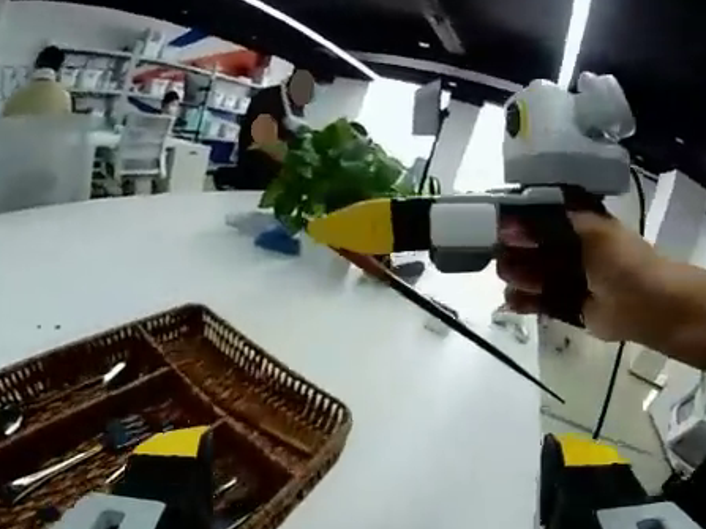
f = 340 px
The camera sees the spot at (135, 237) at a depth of sixty-three centimetres.
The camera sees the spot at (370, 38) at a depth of four hundred four centimetres.
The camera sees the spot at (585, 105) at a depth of thirteen centimetres.
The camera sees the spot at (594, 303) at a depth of sixteen centimetres.
